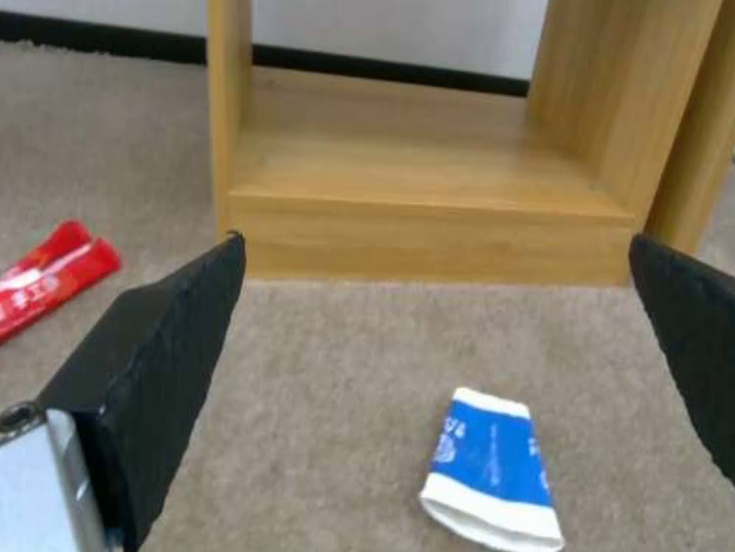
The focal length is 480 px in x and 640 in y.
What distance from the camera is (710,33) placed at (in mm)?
554

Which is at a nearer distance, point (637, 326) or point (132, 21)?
point (637, 326)

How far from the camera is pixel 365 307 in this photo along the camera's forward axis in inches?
24.53

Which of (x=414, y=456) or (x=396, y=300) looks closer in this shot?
(x=414, y=456)

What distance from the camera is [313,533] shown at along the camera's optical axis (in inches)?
16.63

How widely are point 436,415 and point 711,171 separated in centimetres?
47.9

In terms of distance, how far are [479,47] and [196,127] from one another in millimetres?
704

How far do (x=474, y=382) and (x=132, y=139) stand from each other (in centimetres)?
66.4

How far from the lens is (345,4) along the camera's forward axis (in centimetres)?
112.2

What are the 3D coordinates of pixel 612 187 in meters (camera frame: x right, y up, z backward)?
(0.380, 0.103, -0.707)

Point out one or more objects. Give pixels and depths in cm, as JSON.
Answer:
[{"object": "flattened blue-and-white carton", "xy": [493, 470], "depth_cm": 44.9}]

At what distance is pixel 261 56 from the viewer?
45.28 inches

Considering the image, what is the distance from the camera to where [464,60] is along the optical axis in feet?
3.92

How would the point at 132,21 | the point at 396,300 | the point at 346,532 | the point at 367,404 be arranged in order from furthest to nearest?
1. the point at 132,21
2. the point at 396,300
3. the point at 367,404
4. the point at 346,532

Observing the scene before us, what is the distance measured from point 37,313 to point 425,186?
1.519ft

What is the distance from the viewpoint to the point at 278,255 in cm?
61.6

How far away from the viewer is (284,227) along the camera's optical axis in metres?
0.60

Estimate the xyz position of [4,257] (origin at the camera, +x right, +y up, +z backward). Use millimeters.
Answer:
(-443, 18, -608)
